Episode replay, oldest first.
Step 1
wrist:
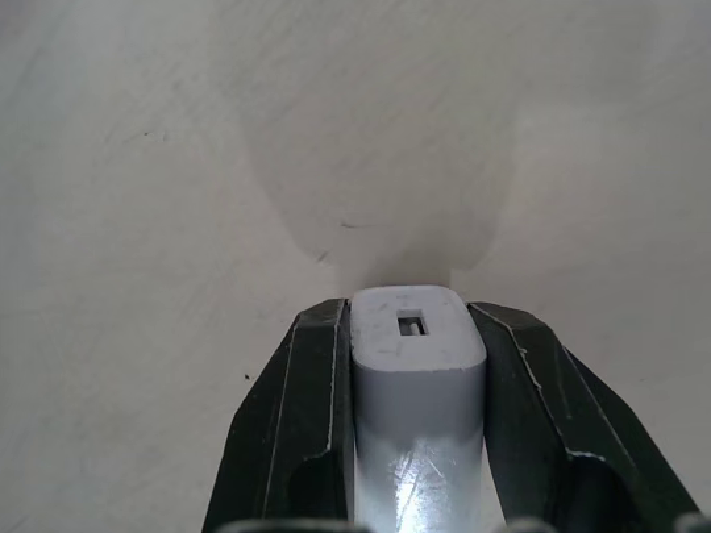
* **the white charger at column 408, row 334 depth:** 3.5 inches
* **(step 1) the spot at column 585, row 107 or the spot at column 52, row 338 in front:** the spot at column 585, row 107
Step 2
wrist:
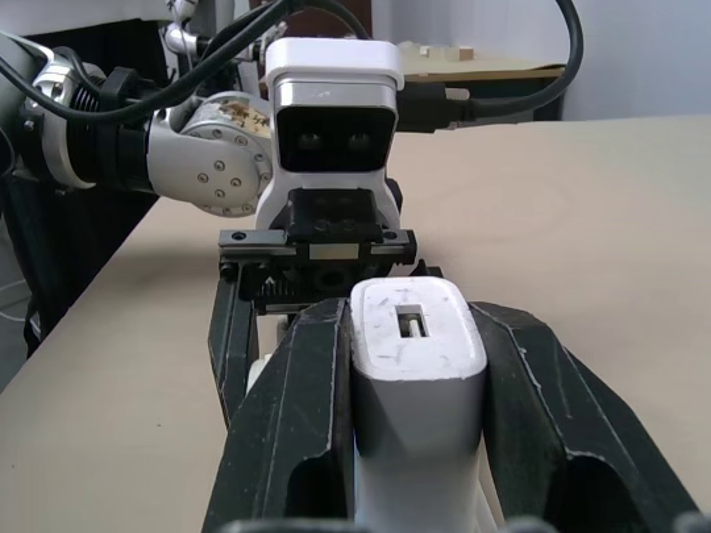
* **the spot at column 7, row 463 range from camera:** 7.3 inches
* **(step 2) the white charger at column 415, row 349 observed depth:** 3.3 inches
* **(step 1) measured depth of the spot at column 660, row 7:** 3.4 inches
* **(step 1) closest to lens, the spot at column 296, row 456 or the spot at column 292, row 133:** the spot at column 296, row 456
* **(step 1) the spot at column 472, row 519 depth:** 3.6 inches
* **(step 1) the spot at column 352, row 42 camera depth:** 3.7 inches
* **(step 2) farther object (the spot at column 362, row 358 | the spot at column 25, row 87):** the spot at column 25, row 87
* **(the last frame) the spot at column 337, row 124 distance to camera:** 7.1 inches
